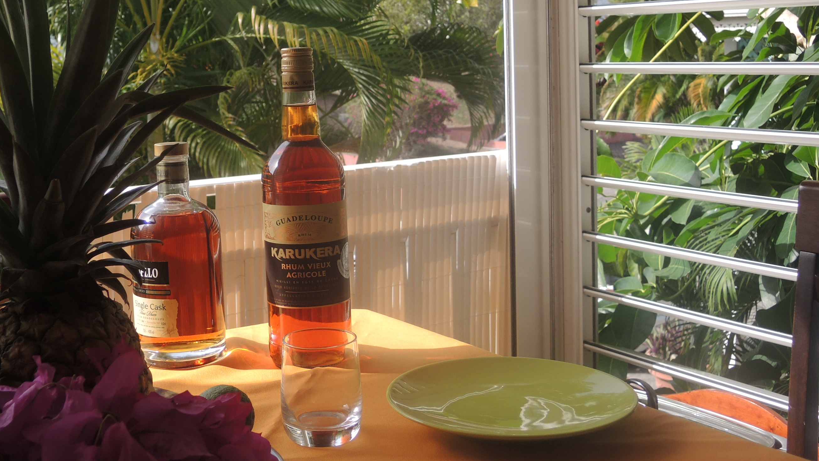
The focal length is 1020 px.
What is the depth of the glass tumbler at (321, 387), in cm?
81.2
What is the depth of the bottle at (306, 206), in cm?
101.9
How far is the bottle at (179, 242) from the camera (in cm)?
104.2
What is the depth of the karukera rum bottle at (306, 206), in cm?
101.9
